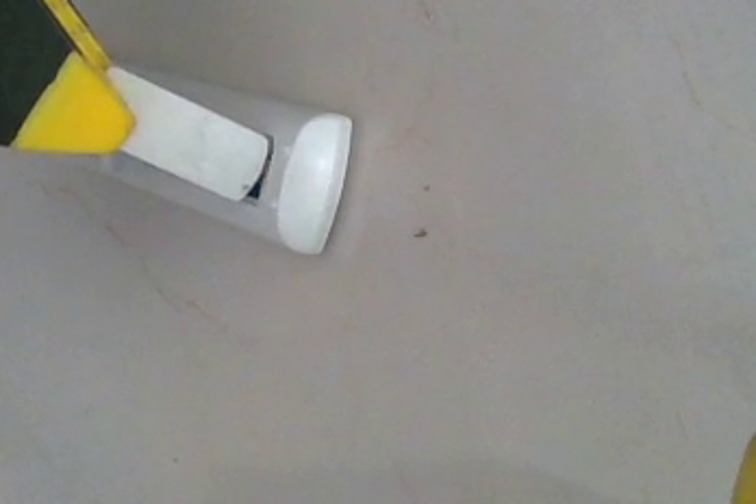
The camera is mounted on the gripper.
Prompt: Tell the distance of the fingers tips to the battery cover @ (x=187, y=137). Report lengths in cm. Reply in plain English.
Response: The Euclidean distance from the gripper fingertips to the battery cover @ (x=187, y=137) is 20.0 cm.

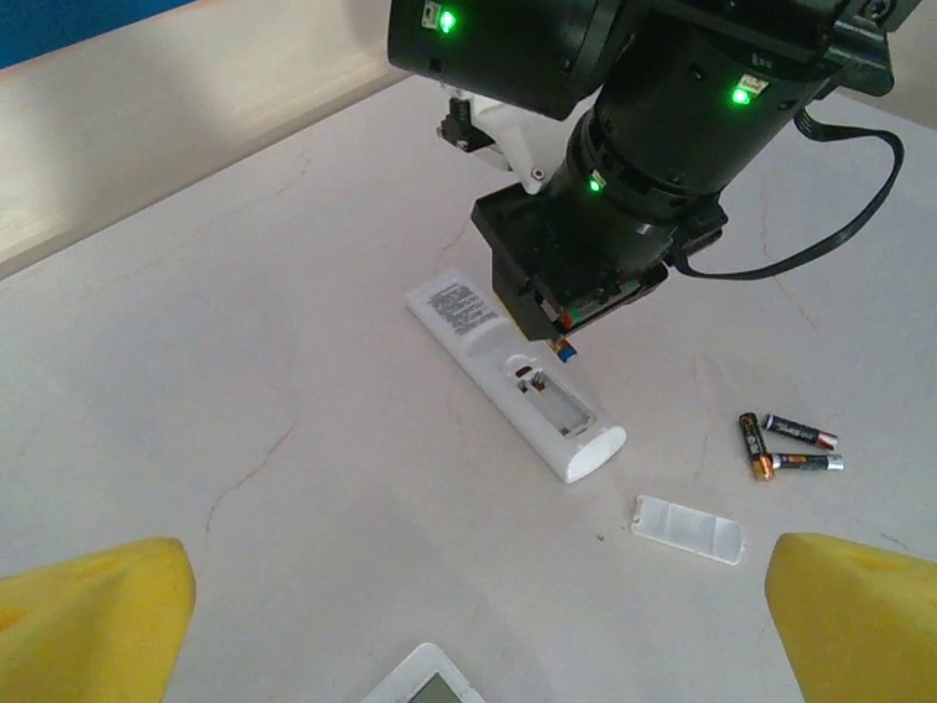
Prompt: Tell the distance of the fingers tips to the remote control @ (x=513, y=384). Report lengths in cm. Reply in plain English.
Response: The Euclidean distance from the gripper fingertips to the remote control @ (x=513, y=384) is 27.6 cm.

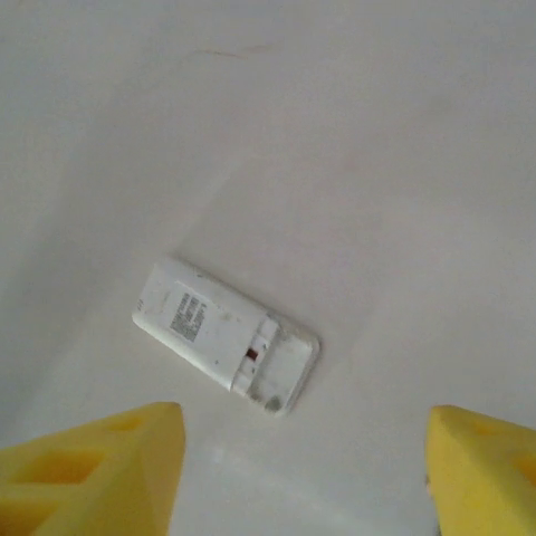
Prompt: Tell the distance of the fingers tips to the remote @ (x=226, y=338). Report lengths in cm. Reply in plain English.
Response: The Euclidean distance from the gripper fingertips to the remote @ (x=226, y=338) is 18.1 cm.

